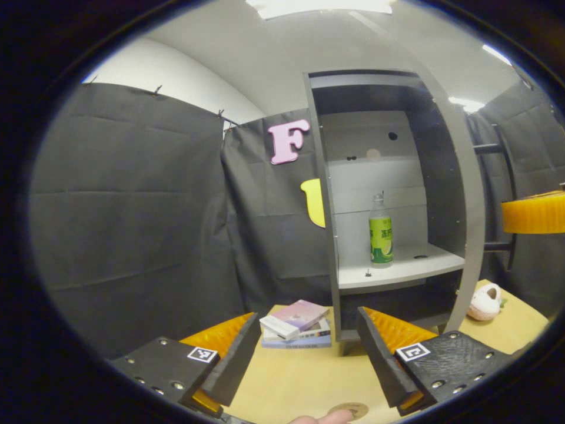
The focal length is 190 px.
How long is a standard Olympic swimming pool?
A standard Olympic swimming pool is 50 metres long.
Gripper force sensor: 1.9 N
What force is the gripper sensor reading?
The gripper force sensor reads 1.9 N.
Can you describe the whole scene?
A gripper with black and orange jaws reaches over a light wooden table towards an open cabinet holding a bottle. A small stack of boxes or books lies to the left of the cabinet, and a pale rounded object sits to the right. Dark curtains surround the area, with letter-like shapes hung on them, and there are bright lights on the ceiling.
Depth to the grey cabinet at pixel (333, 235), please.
Approx. 41.1 cm.
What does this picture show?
It shows a two-jawed gripper facing an open cabinet with a bottle on its shelf, with dark curtains behind.
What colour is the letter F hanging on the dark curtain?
Pink
